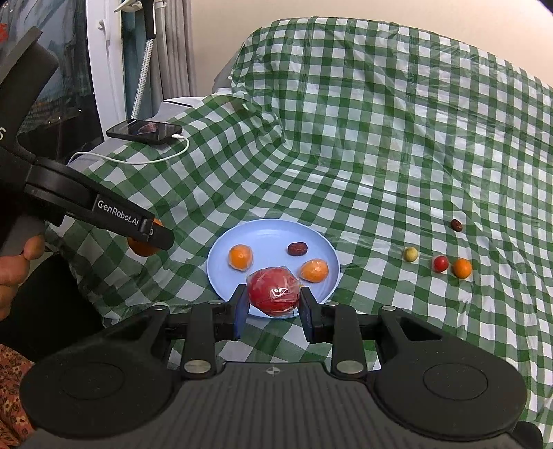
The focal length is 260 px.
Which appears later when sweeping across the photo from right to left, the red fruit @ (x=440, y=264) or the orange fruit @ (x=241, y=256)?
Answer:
The orange fruit
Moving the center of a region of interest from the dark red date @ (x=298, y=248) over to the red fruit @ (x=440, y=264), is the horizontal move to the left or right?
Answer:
Right
